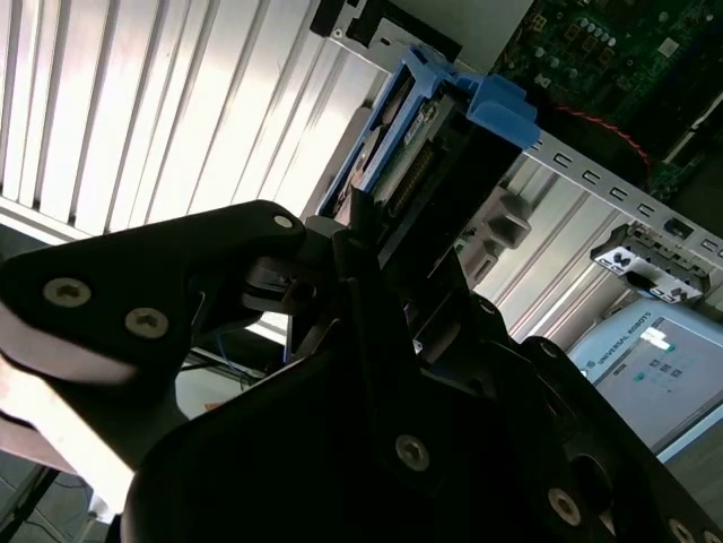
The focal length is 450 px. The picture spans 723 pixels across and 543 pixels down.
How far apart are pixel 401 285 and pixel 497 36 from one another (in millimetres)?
188

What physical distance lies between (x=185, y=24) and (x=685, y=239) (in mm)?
428

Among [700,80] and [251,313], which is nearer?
[251,313]

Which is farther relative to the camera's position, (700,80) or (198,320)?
(700,80)

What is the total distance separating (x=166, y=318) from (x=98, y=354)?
1.2 cm

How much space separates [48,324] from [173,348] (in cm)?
1.7

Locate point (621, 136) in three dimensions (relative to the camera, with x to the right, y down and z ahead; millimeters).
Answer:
(155, -78, 262)

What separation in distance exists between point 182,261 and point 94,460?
36 millimetres

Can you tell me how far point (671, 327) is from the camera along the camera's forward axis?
493 mm

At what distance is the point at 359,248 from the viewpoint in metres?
0.115

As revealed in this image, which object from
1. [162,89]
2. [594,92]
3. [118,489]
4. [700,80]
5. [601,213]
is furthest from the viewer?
[601,213]

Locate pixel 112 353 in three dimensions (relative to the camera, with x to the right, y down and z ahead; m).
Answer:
(-0.036, 0.012, 0.064)

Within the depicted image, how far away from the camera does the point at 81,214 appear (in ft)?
1.623

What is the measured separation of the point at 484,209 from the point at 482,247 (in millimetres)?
40

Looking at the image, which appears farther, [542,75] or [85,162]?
[85,162]

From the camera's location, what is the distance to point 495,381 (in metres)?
0.091

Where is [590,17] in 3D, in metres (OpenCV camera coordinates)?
(0.188, -0.205, 0.360)

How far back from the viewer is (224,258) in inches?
3.67

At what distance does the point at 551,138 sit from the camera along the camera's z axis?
0.855ft

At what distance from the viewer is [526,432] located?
0.262 feet

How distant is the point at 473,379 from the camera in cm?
10.1

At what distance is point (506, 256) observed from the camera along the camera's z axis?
0.490m

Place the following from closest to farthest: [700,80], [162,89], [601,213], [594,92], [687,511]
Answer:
[687,511]
[700,80]
[594,92]
[162,89]
[601,213]
